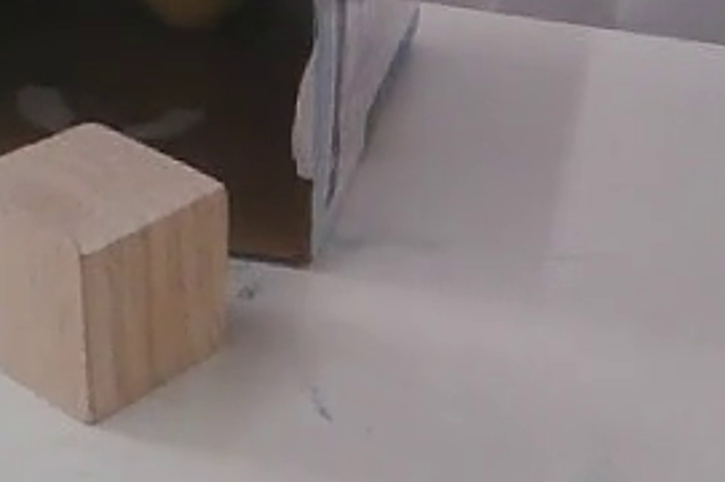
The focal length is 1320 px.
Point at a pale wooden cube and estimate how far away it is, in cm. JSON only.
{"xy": [86, 242], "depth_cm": 36.8}
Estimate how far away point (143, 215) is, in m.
0.383
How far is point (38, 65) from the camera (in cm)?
60.2
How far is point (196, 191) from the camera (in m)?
0.397
